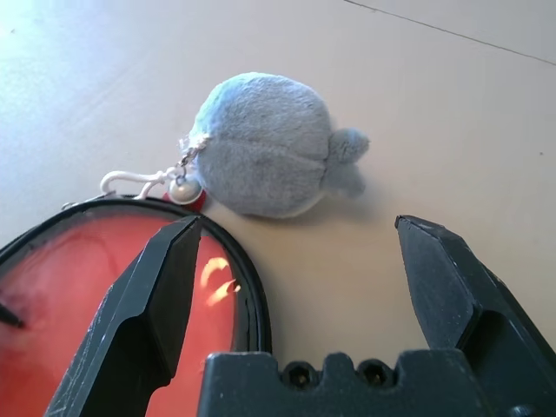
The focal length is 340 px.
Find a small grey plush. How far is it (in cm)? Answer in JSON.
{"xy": [265, 156], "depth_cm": 17.0}
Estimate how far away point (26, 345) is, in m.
0.18
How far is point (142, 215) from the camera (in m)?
0.21
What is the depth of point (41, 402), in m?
0.17
